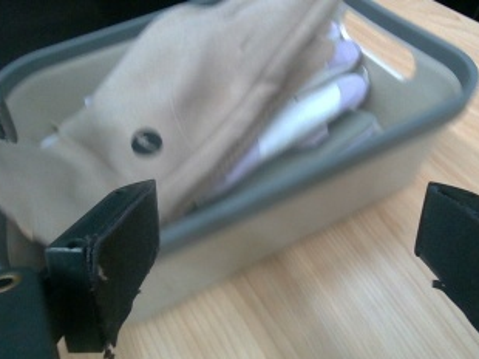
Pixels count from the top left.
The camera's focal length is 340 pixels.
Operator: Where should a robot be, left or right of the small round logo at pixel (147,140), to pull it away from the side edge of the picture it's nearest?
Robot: right
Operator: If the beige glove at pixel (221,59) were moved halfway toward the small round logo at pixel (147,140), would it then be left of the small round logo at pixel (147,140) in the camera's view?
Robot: no
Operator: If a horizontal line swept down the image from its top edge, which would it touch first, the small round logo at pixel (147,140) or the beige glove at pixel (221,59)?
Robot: the beige glove
